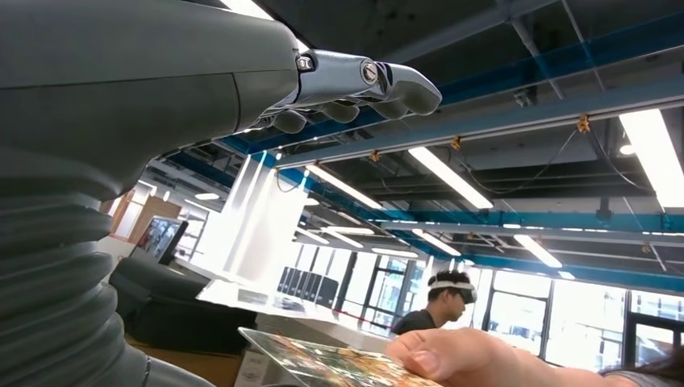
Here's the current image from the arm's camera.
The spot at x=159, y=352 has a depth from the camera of 599 millimetres.
